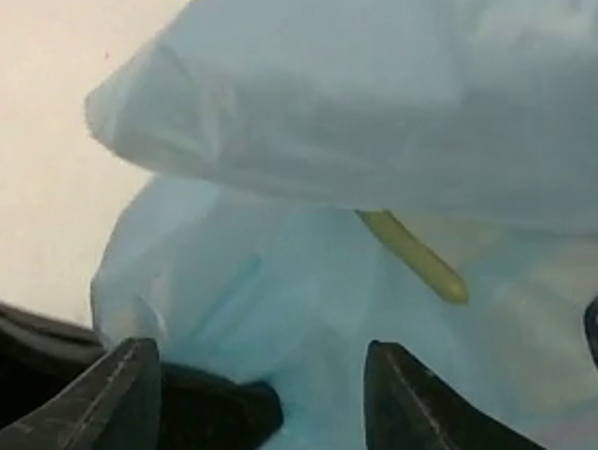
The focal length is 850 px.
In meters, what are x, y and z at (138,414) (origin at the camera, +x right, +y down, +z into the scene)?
(-0.025, 0.030, 0.133)

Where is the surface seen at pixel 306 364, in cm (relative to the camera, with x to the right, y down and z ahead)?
(0.2, 4.1, 24.6)

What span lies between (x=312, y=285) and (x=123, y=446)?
5.32 inches

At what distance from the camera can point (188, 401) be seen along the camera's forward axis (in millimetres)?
198

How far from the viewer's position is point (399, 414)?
115 millimetres

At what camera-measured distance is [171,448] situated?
0.194m

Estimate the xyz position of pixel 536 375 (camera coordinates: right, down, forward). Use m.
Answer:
(0.070, 0.045, 0.253)

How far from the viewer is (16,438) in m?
0.095

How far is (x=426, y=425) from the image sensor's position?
0.333 ft

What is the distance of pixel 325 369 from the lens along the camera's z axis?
246 mm

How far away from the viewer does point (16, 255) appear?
32.9 centimetres

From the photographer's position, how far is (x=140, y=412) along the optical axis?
0.136m

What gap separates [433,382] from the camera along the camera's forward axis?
120 millimetres
